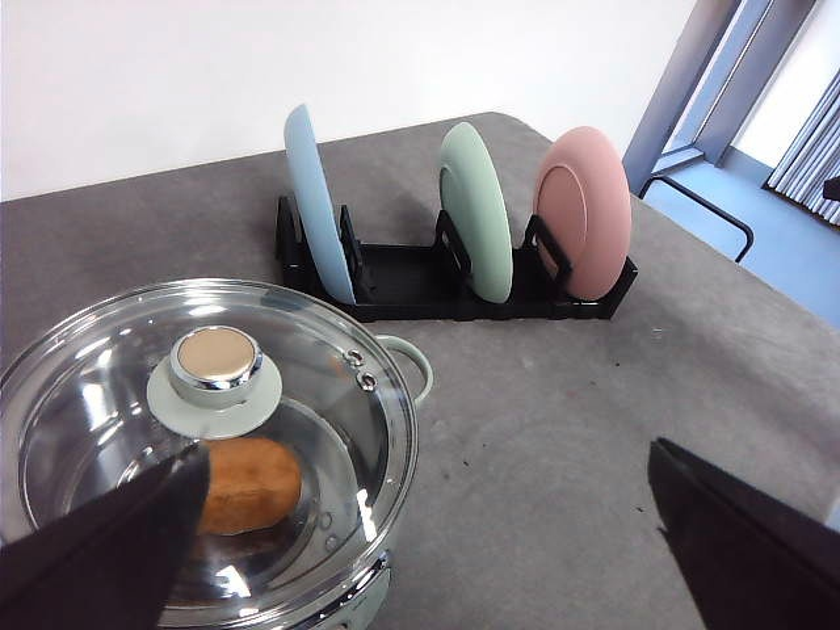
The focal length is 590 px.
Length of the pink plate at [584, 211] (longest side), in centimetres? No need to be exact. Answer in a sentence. The overall length of the pink plate at [584, 211] works out to 19 centimetres.
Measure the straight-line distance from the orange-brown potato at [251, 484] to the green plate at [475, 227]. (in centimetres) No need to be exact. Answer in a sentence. Going straight from the orange-brown potato to the green plate at [475, 227] covers 33 centimetres.
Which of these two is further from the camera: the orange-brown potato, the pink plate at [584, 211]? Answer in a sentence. Checking the orange-brown potato against the pink plate at [584, 211], the farther from the camera turns out to be the pink plate.
